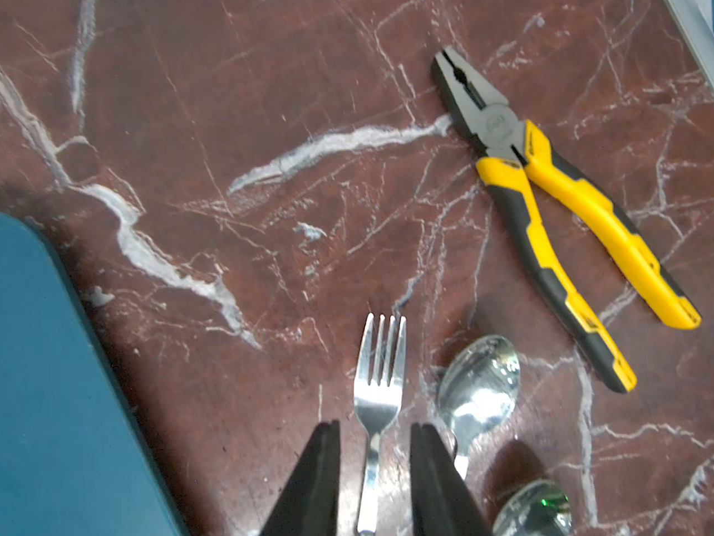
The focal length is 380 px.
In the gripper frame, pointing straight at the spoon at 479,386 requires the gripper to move down.
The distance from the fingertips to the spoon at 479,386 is 0.091 meters.
